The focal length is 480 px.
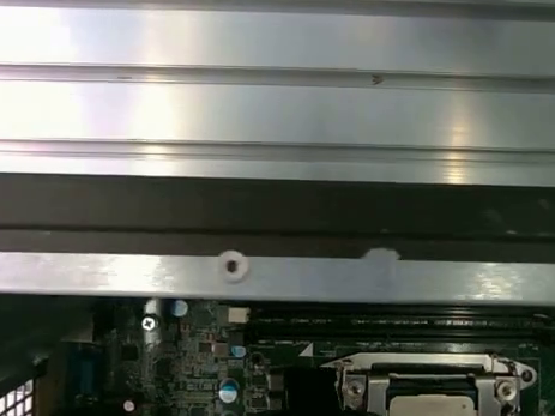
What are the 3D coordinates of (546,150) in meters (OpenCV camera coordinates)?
(0.145, -0.031, 0.255)

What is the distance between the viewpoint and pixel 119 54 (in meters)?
0.250

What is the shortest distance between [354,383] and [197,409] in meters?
0.072

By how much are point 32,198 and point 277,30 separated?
0.205 m

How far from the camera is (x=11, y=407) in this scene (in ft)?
0.541

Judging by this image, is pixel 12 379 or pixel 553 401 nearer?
pixel 12 379

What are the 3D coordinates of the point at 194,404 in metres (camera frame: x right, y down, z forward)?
(-0.038, 0.090, 0.218)

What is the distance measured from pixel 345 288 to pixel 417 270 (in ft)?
0.038

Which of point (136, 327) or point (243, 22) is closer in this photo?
point (136, 327)

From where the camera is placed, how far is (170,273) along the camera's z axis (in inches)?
2.89

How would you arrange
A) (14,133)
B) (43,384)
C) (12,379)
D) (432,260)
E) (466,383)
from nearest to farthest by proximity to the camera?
(432,260) → (12,379) → (43,384) → (466,383) → (14,133)

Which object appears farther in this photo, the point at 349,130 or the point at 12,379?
the point at 349,130

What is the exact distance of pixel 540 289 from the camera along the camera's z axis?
7.4cm

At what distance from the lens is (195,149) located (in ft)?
0.832

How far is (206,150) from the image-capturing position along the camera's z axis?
254 mm

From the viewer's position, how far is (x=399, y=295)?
2.91 inches

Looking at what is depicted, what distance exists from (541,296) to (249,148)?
195 mm

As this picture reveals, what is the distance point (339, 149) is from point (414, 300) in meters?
0.189

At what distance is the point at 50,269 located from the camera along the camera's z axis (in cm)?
7.3

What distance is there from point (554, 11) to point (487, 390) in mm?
200

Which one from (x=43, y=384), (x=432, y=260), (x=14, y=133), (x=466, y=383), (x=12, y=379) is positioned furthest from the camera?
(x=14, y=133)

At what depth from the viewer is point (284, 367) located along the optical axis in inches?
8.59

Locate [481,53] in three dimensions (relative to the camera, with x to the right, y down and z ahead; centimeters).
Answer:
(10.9, -8.3, 25.3)
